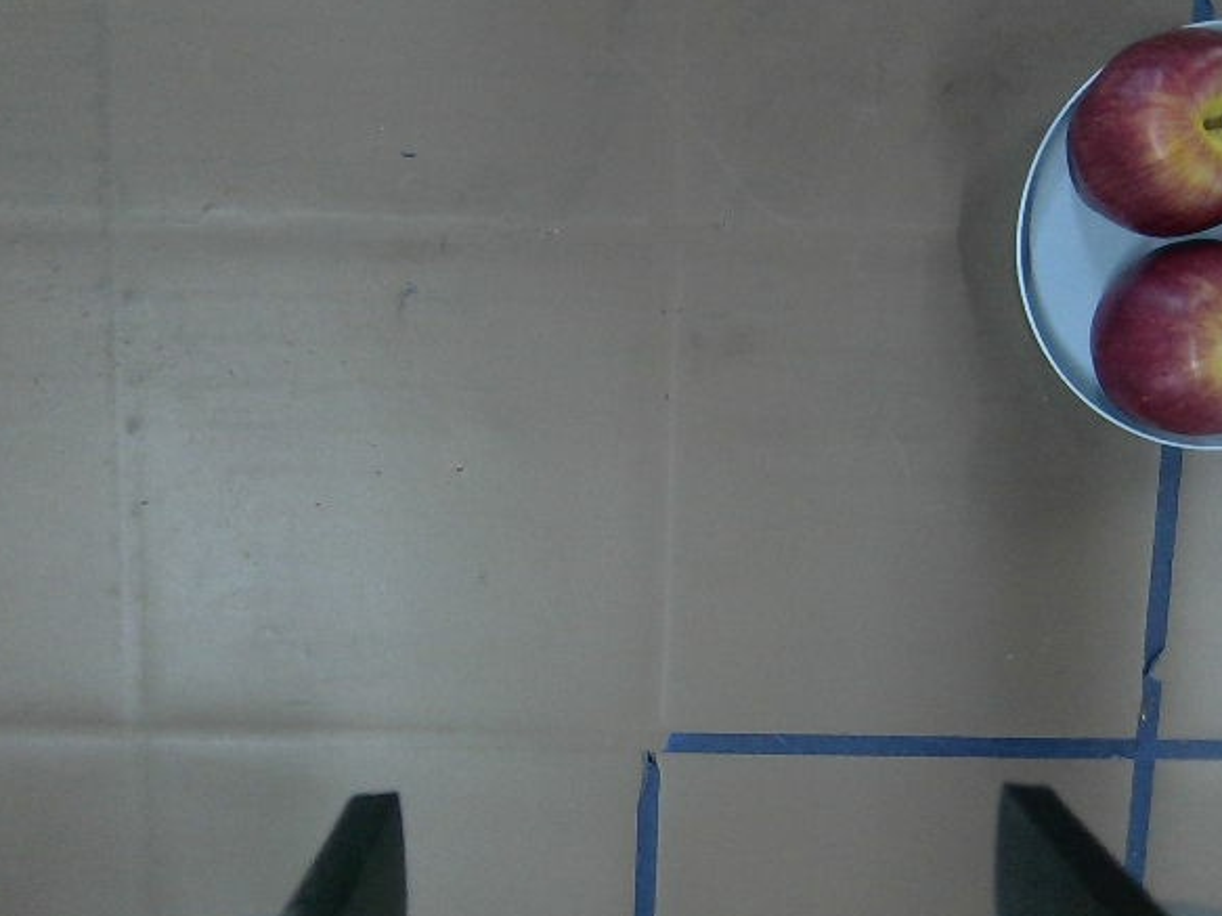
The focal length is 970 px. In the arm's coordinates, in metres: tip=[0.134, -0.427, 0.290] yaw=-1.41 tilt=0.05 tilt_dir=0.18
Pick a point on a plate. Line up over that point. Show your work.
Plate: at (1072, 250)
Going straight down, the gripper lands at: (652, 556)
Error right in the picture ~ 0.188 m
Error up in the picture ~ 0.137 m
Picture right, in the arm's axes = (cos(yaw), sin(yaw)) = (cos(-1.41), sin(-1.41)) = (0.160, -0.987)
Picture up, in the arm's axes = (-sin(yaw), cos(yaw)) = (0.987, 0.160)
Move = error right * picture right + error up * picture up = 0.188 * (0.160, -0.987) + 0.137 * (0.987, 0.160) = (0.165, -0.164) m
Target = tip + move = (0.134, -0.427) + (0.165, -0.164) = (0.299, -0.591) m
Length of the move = sqrt(0.165**2 + (-0.164)**2) = 0.233 m
Already lined up (within 0.02 m)? 0.233 >= 0.02, so no
